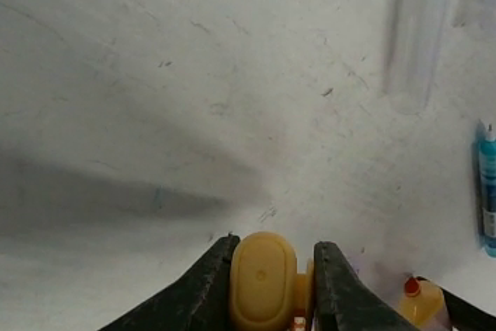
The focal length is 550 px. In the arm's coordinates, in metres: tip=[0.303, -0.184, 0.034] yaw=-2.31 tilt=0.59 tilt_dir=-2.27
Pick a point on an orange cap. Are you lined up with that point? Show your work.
Orange cap: at (266, 292)
Going straight down, the gripper lands at: (240, 203)
Offset right in the picture ≈ -0.014 m (as if seen from straight overhead; perspective puts the point's pixel right of the landing spot)
Offset up in the picture ≈ 0.017 m (as if seen from straight overhead; perspective puts the point's pixel below the landing spot)
Picture right, in the arm's axes = (cos(yaw), sin(yaw)) = (cos(-2.31), sin(-2.31)) = (-0.674, -0.739)
Picture up, in the arm's axes = (-sin(yaw), cos(yaw)) = (0.739, -0.674)
Move = offset right × picture right + offset up × picture up = -0.014 × (-0.674, -0.739) + 0.017 × (0.739, -0.674) = (0.022, -0.001) m
New position = tip + move = (0.303, -0.184) + (0.022, -0.001) = (0.325, -0.185) m
Distance to move = √(0.022² + (-0.001)²) = 0.022 m
Lined up (within 0.02 m)? 0.022 ≥ 0.02, so no
